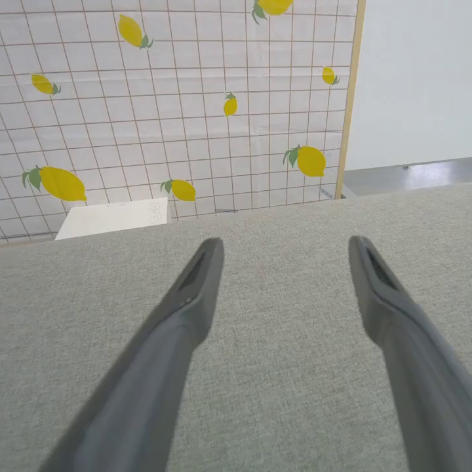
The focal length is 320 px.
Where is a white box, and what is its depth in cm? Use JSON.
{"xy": [111, 218], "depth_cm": 70.3}
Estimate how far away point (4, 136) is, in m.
0.620
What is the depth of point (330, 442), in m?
0.137
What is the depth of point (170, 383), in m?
0.067
